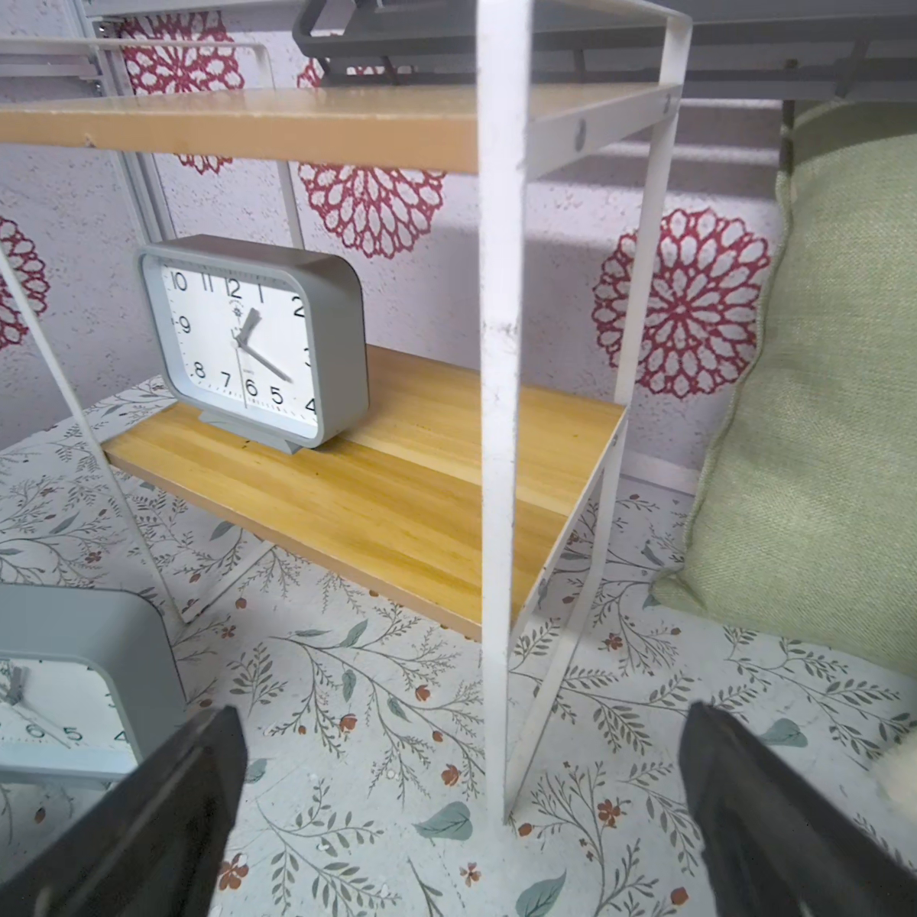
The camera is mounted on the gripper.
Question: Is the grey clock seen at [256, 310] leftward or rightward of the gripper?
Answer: left

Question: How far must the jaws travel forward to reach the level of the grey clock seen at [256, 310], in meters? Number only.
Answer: 0.237

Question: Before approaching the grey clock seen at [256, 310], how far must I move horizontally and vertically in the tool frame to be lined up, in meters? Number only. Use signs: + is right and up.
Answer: -0.122, 0.022

